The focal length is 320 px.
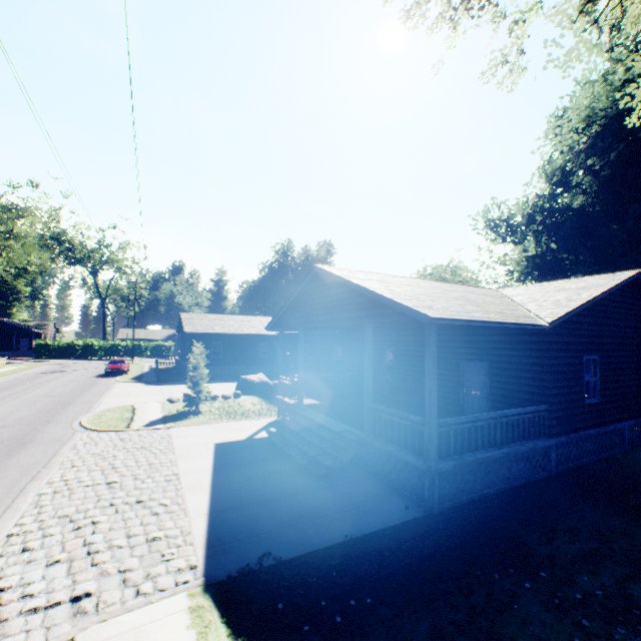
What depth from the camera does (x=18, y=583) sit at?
5.05 m

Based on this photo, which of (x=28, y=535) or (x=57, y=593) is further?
(x=28, y=535)

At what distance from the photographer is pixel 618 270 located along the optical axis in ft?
76.3

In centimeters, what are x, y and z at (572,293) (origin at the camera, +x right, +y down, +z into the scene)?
(886, -93, 1127)

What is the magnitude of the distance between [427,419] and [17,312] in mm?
101992

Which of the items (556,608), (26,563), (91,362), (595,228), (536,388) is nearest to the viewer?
(556,608)

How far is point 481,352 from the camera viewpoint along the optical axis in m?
11.9

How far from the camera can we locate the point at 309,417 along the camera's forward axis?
11.9 metres

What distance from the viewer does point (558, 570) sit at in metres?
5.62

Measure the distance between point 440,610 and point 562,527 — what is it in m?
4.12

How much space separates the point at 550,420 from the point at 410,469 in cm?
506

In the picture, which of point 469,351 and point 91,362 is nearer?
point 469,351

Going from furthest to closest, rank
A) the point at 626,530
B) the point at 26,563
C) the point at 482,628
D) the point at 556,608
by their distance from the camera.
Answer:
the point at 626,530
the point at 26,563
the point at 556,608
the point at 482,628

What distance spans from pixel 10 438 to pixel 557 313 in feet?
64.1

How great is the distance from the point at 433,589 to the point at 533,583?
1.72m

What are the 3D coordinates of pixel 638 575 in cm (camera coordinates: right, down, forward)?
(550, 441, 554)

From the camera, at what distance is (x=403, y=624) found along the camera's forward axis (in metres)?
4.50

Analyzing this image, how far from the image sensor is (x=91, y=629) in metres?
4.22

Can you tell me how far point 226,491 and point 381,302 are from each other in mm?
6548

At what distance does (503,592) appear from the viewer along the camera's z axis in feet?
16.8

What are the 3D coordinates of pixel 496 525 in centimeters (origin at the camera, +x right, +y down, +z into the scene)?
(383, 446, 698)

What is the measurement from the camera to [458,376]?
502 inches

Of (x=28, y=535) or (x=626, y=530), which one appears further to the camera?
(x=626, y=530)
